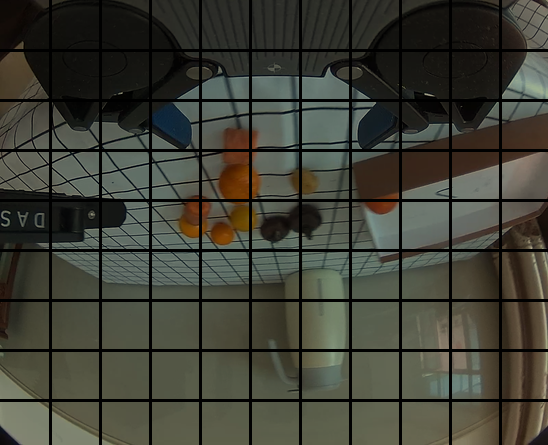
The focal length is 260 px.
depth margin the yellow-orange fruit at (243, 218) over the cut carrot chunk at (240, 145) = 9.8 cm
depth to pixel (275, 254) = 45.7 cm
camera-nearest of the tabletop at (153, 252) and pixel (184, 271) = the tabletop at (153, 252)
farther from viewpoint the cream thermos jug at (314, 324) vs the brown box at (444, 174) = the cream thermos jug
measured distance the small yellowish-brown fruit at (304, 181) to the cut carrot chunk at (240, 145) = 7.3 cm
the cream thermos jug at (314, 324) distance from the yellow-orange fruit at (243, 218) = 30.5 cm
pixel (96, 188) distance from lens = 26.1 cm
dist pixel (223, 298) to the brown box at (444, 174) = 58.7 cm
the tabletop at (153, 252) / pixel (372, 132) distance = 44.3 cm
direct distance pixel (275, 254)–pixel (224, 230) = 15.0 cm
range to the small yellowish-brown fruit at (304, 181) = 23.8 cm
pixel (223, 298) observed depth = 63.2 cm
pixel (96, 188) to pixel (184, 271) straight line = 32.8 cm
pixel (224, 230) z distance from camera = 33.5 cm
